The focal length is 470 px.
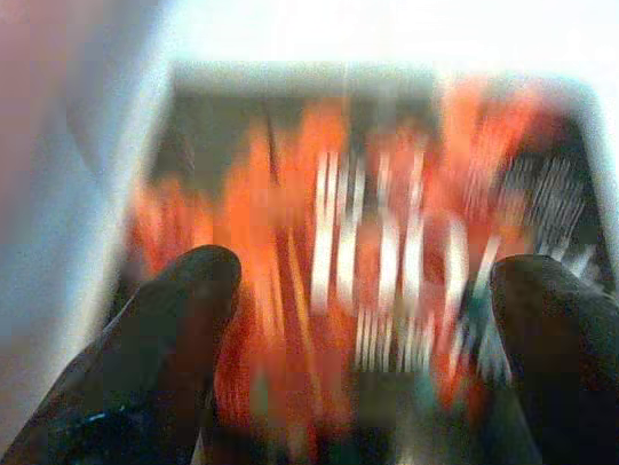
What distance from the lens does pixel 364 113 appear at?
0.504ft

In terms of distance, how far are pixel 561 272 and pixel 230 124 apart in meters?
0.108

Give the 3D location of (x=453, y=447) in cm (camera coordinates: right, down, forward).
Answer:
(3.3, 4.8, 10.4)

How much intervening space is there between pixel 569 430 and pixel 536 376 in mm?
11

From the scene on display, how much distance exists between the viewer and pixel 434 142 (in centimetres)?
14.7

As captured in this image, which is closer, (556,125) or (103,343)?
(103,343)

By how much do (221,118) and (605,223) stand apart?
0.125 m

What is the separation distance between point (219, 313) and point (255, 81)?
101 millimetres

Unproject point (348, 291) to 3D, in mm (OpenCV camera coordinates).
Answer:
(10, 16, 123)

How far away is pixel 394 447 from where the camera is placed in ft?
0.343

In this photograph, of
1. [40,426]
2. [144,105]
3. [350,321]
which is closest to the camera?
[40,426]

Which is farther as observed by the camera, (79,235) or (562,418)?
(79,235)

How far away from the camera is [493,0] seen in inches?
7.75

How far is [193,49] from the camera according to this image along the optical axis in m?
0.176

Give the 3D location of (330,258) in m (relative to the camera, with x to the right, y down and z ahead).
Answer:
(0.006, 0.007, 0.127)

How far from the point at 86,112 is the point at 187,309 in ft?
0.363

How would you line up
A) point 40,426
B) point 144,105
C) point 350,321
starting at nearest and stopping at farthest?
point 40,426
point 350,321
point 144,105

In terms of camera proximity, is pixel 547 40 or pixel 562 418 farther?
pixel 547 40

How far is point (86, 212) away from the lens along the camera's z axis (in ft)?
0.444

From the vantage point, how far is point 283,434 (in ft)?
0.348

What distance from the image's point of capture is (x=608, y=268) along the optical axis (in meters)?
0.129

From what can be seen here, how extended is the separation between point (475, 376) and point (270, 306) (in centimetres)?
5.3

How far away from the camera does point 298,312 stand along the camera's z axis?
4.72 inches
